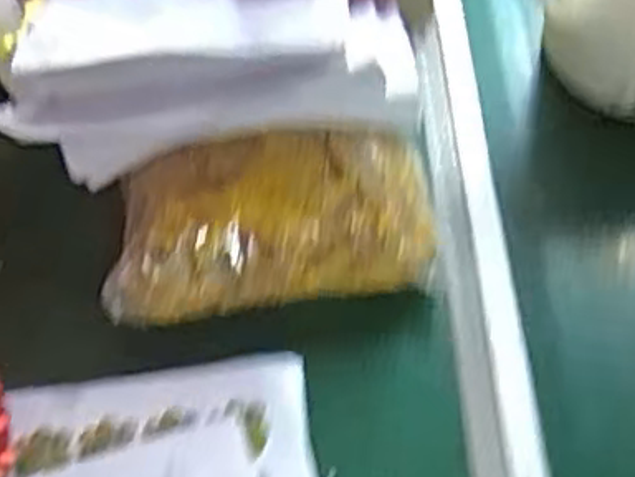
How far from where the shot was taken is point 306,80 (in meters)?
0.537

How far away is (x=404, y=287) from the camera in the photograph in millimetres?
588

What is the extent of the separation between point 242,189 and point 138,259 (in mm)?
69

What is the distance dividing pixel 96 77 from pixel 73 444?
20.6 centimetres

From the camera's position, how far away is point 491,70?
85.3 cm

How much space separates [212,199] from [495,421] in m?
0.198

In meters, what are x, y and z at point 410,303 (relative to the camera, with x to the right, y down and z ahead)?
(0.055, 0.038, 0.584)

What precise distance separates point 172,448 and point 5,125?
0.653 feet

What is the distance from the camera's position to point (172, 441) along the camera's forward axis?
571mm

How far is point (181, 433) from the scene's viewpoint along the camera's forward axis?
1.879 feet

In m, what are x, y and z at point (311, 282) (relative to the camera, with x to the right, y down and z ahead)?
(-0.003, 0.026, 0.584)

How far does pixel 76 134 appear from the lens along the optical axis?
558 mm

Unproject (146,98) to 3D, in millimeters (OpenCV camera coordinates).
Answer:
(-93, -76, 549)

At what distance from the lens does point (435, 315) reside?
0.577 metres

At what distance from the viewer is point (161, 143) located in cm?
56.0

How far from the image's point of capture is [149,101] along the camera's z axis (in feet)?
1.803

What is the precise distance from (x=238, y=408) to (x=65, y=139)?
17.7 centimetres

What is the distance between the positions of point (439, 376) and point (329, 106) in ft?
0.540
